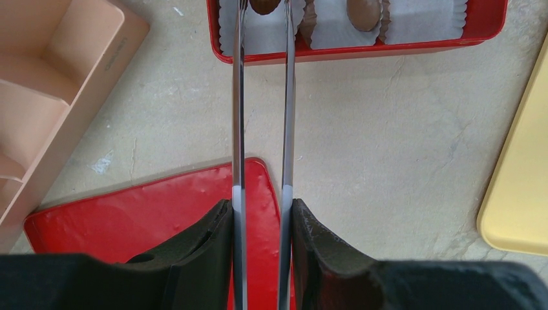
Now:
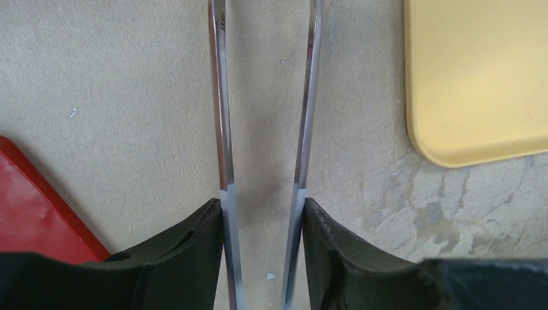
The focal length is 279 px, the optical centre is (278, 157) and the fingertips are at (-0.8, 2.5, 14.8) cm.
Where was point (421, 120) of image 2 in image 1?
[488, 214]
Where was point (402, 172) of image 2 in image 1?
[463, 240]
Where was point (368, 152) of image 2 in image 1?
[447, 222]
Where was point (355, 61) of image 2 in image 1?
[459, 170]
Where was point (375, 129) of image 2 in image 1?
[455, 211]
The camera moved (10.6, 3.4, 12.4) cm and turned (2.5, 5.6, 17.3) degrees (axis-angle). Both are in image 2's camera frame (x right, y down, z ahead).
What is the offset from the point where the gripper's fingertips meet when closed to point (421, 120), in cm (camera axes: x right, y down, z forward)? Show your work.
Same point in image 1: (488, 214)
Lens distortion: small
With the camera's turn undone = (488, 214) rotated by (-2.5, -5.6, -17.3) degrees = (458, 165)
Parallax in y = 165 - 120 = 45 px
Pixels from centre = 165 - 157 = 8 px
Depth = (focal length · move down - pixels from centre · move ahead) / parallax = (279 · 3.4 - 8 · 12.4) / 45 = (948.6 - 99.2) / 45 = 849.4 / 45 = 18.9 cm
Right of the camera = (x - centre x) · depth / focal length = (421 - 278) · 18.9 / 279 = 9.7 cm
Down from the camera = (y - centre y) · depth / focal length = (120 - 157) · 18.9 / 279 = -2.5 cm
Offset = (right, down, depth) - fingertips = (9.7, -2.5, 18.9) - (-0.8, 2.5, 14.8) = (10.5, -5.0, 4.1) cm
Would closing now pinch that exact spot? no
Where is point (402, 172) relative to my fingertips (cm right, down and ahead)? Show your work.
Same point in image 1: (463, 240)
Lens distortion: too large to triangulate
Depth by eye ≈ 19.1 cm
Right of the camera = (x - centre x) · depth / focal length = (402 - 278) · 19.1 / 279 = 8.5 cm
Down from the camera = (y - centre y) · depth / focal length = (172 - 157) · 19.1 / 279 = 1.0 cm
Offset = (right, down, depth) - fingertips = (8.5, 1.0, 19.1) - (-0.8, 2.5, 14.8) = (9.3, -1.5, 4.3) cm
Would closing now pinch that exact spot? no
